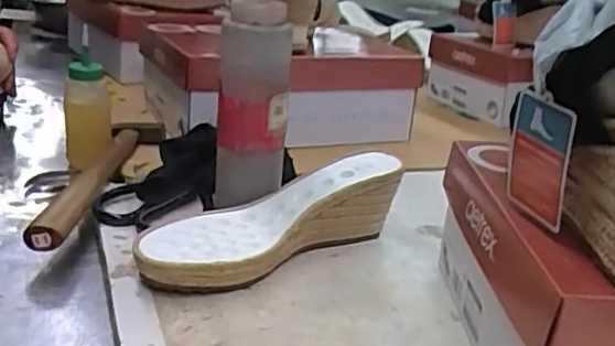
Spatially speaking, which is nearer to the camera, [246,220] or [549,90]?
[549,90]

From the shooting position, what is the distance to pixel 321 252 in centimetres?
54.4

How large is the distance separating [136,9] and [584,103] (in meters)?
0.861

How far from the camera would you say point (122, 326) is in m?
0.418

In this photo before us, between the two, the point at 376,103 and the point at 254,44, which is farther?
the point at 376,103

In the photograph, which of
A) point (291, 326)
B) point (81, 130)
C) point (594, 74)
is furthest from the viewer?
point (81, 130)

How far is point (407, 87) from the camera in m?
0.811

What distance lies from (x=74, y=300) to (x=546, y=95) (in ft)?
1.191

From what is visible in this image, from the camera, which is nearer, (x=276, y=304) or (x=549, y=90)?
(x=549, y=90)

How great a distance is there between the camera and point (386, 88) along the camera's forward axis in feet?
2.631

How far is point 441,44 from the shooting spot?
1.090 m

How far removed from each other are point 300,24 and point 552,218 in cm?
46.4

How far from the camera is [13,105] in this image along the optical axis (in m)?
0.877

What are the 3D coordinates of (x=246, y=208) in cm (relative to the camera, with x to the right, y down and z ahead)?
(-5.1, 3.0, 54.5)

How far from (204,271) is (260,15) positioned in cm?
20.9

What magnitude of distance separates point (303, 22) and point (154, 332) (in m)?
0.430

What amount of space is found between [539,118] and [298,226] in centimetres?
22.5

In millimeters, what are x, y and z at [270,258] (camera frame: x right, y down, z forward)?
(-27, 63, 480)

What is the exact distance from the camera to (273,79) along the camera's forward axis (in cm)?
56.5

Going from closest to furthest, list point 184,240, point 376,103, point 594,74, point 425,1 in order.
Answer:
point 594,74 → point 184,240 → point 376,103 → point 425,1

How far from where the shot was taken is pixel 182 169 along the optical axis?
62.6 cm

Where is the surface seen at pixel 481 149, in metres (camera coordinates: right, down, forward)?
(0.127, -0.017, 0.477)

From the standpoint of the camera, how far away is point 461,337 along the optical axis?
44.1 cm
